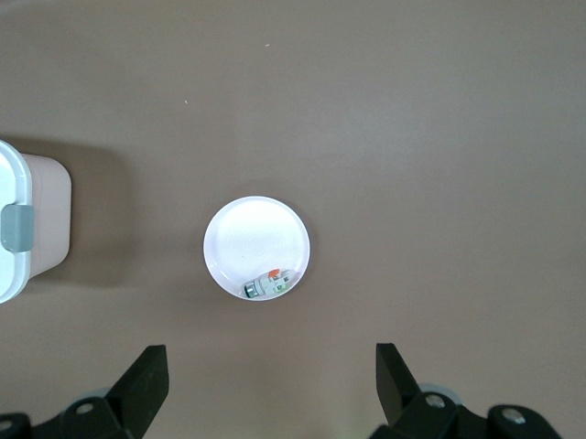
- Measured side to side, is the pink plate at pixel <241, 240> larger than 0.4 m?
- No.
